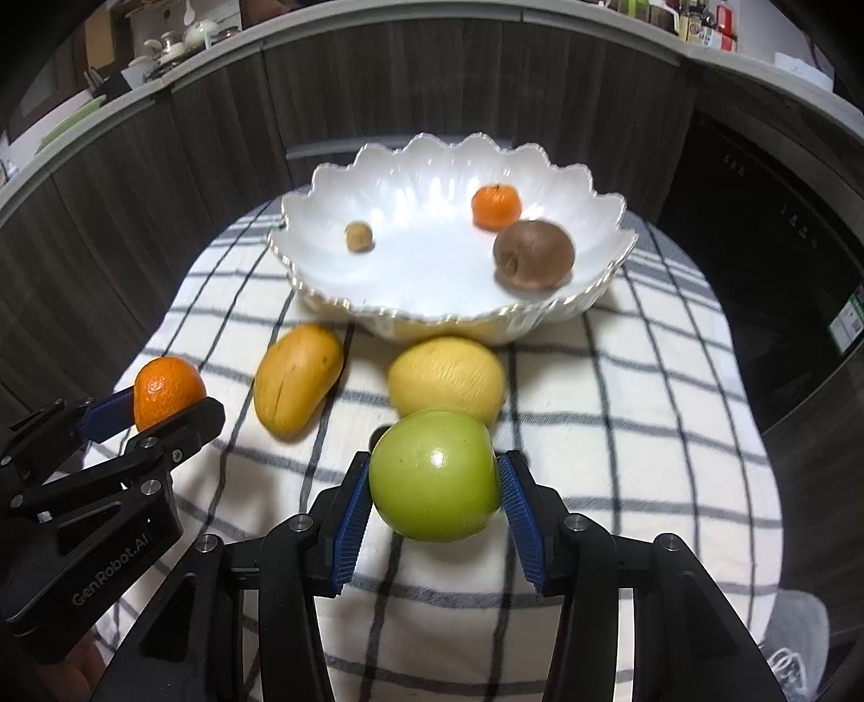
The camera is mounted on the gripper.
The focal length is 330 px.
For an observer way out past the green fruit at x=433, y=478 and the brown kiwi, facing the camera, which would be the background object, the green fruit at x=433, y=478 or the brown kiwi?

The green fruit.

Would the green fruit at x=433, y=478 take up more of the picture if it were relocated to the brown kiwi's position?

No.

